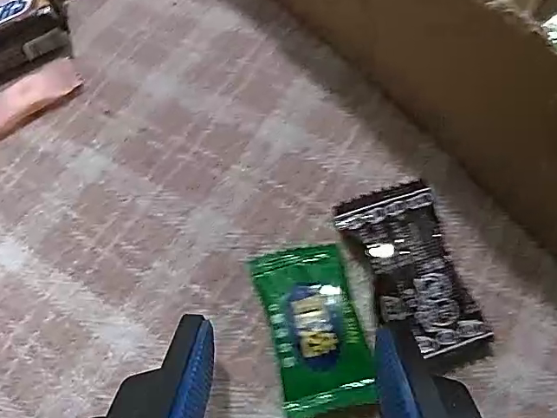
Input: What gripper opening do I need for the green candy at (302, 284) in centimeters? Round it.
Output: 2 cm
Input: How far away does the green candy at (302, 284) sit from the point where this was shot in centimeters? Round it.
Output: 13 cm
